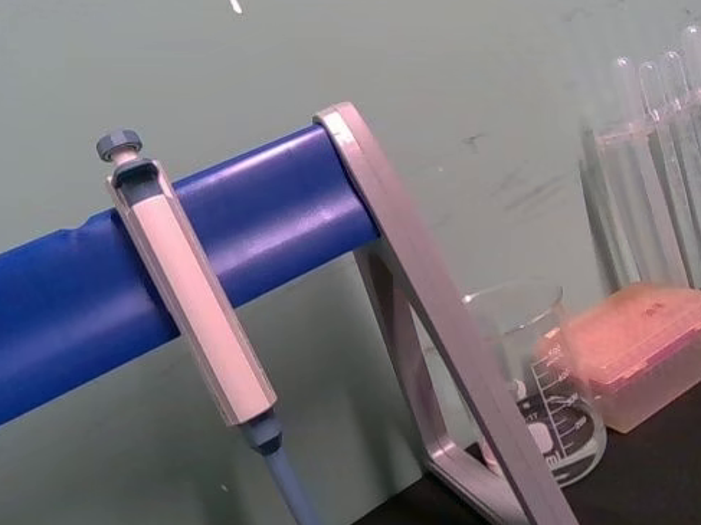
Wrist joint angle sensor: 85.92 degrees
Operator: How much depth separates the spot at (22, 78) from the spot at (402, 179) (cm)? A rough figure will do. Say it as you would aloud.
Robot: Nine centimetres.
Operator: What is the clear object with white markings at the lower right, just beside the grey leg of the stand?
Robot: It is a clear beaker with white graduation marks.
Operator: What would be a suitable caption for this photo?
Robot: A pipette hangs on a blue-barred stand beside some laboratory glassware and a pink-lidded box.
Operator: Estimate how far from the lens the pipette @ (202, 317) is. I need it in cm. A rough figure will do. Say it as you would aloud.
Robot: Twenty-four centimetres.
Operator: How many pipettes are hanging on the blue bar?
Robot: There is one pipette on the bar.
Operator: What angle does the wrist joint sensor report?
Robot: 85.92 degrees
